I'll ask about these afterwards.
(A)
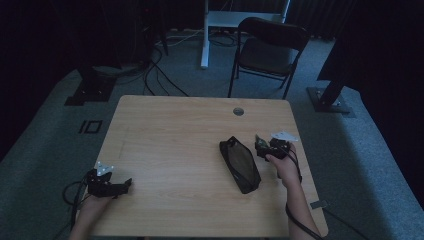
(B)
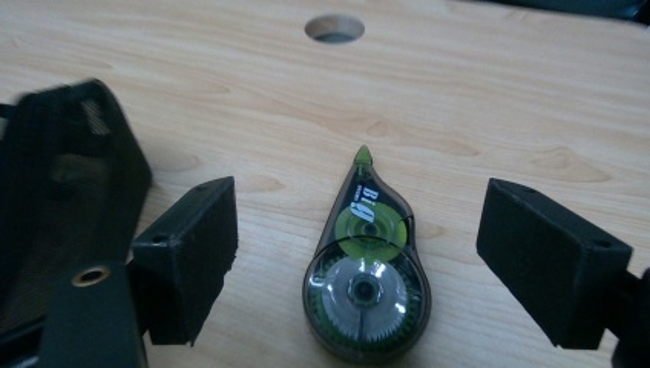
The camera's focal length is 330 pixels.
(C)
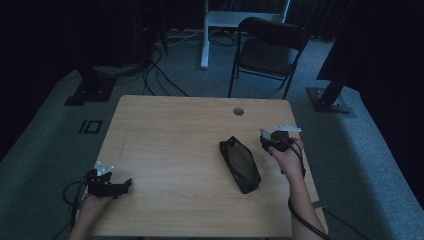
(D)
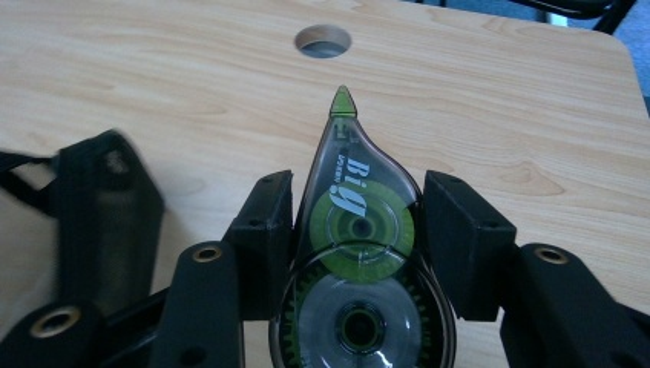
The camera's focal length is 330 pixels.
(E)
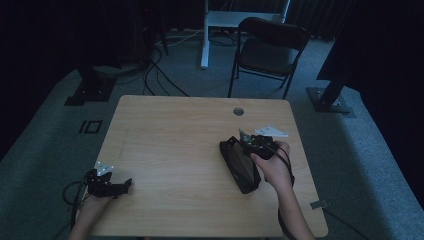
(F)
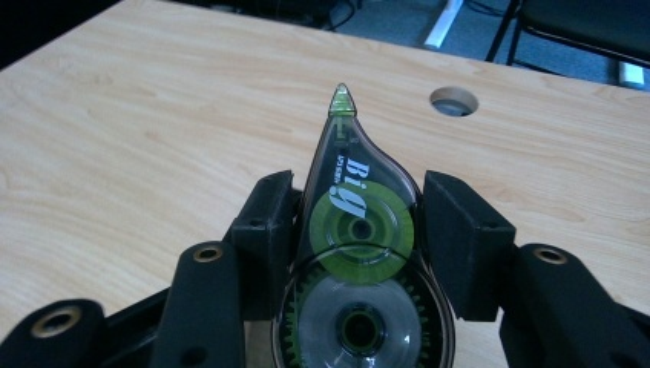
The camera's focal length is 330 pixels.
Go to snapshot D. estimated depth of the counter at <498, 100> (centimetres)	24.7
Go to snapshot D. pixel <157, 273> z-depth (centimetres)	17.8
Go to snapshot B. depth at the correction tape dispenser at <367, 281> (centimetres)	12.8
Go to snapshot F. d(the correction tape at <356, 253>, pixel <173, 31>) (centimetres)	50.9
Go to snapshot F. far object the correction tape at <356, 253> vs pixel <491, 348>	pixel <491, 348>
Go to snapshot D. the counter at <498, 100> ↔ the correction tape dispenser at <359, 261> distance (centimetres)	22.3
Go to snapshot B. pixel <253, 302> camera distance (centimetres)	13.8
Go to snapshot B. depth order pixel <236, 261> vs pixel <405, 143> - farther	pixel <405, 143>
